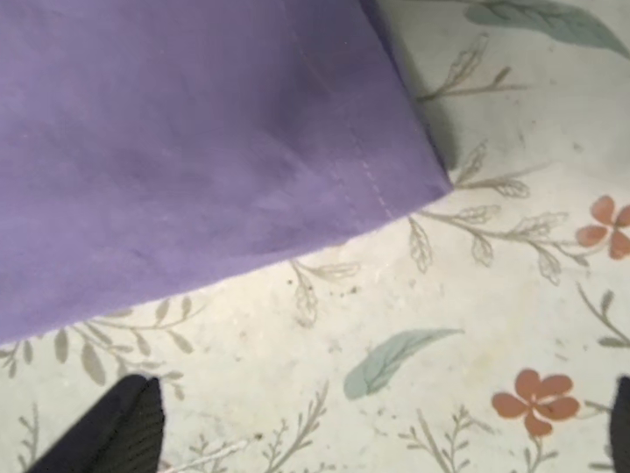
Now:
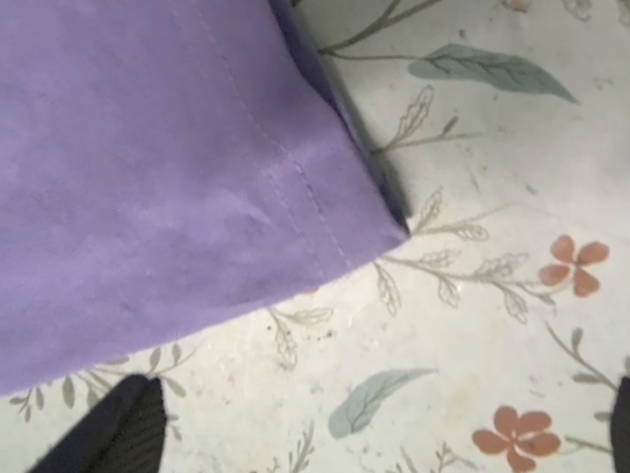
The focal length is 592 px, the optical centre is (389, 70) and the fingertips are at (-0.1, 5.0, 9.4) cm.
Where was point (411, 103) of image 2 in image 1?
[463, 49]
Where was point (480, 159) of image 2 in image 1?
[529, 112]
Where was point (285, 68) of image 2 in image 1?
[344, 3]
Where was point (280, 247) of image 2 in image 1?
[315, 194]
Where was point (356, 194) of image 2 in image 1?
[403, 141]
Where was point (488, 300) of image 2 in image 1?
[522, 260]
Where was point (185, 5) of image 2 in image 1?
out of view
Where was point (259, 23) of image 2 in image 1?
out of view
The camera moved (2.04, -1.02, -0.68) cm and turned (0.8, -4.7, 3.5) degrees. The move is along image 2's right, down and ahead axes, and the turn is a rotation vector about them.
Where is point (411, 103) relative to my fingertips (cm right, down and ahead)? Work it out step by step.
In image 1: (463, 49)
Lens distortion: small
Without the rotation = (463, 49) rotated by (-0.8, 4.7, -3.5) degrees = (512, 51)
Disparity in x = 512 - 411 = 101 px
Pixels from centre = 512 - 389 = 123 px
Depth = (focal length * move right - pixels from centre * move ahead) / disparity = (592 * 2.04 - 123 * (-0.68)) / 101 = (1207.68 - (-83.64)) / 101 = 1291.32 / 101 = 12.8 cm
Right of the camera = (x - centre x) * depth / focal length = (411 - 389) * 12.8 / 592 = 0.5 cm
Down from the camera = (y - centre y) * depth / focal length = (103 - 70) * 12.8 / 592 = 0.7 cm
Offset = (right, down, depth) - fingertips = (0.5, 0.7, 12.8) - (-0.1, 5.0, 9.4) = (0.6, -4.3, 3.4) cm
If I closed now, would that point be between the fingertips? no
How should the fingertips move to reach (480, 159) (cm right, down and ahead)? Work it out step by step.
In image 1: (529, 112)
Lens distortion: small
Without the rotation = (529, 112) rotated by (-0.8, 4.7, -3.5) degrees = (584, 111)
Disparity in x = 584 - 480 = 104 px
Pixels from centre = 584 - 389 = 195 px
Depth = (focal length * move right - pixels from centre * move ahead) / disparity = (592 * 2.04 - 195 * (-0.68)) / 104 = (1207.68 - (-132.6)) / 104 = 1340.28 / 104 = 12.9 cm
Right of the camera = (x - centre x) * depth / focal length = (480 - 389) * 12.9 / 592 = 2.0 cm
Down from the camera = (y - centre y) * depth / focal length = (159 - 70) * 12.9 / 592 = 1.9 cm
Offset = (right, down, depth) - fingertips = (2.0, 1.9, 12.9) - (-0.1, 5.0, 9.4) = (2.1, -3.1, 3.5) cm
If I closed now, would that point be between the fingertips? no
